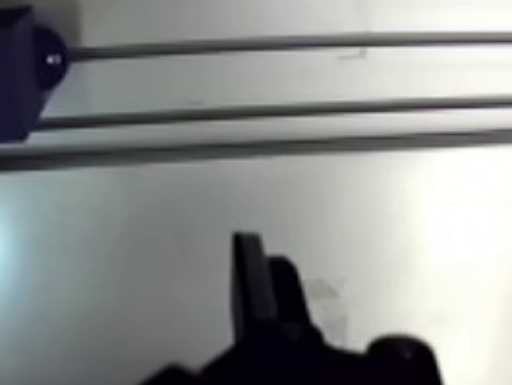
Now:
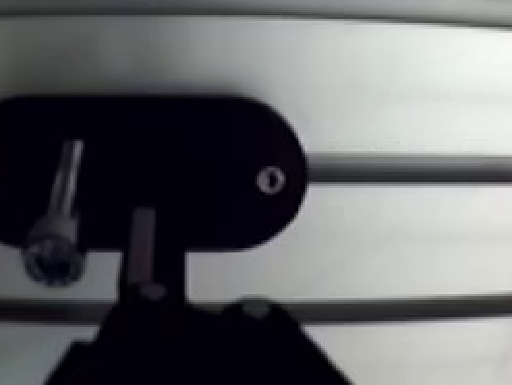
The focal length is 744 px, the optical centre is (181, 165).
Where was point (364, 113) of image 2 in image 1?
out of view
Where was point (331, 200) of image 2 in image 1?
out of view
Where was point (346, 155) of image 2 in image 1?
out of view
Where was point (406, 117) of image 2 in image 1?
out of view
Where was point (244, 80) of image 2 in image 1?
out of view
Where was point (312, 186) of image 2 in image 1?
out of view
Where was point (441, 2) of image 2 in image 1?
out of view
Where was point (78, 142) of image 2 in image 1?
out of view
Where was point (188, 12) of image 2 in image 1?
out of view
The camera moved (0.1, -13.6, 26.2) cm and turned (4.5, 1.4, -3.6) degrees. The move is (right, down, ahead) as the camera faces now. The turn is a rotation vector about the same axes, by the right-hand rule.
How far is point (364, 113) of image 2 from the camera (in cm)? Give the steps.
In image 1: out of view, so can't triangulate
Estimated depth ≈ 21.6 cm
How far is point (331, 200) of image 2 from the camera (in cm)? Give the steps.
In image 1: out of view, so can't triangulate
Estimated depth ≈ 22.6 cm
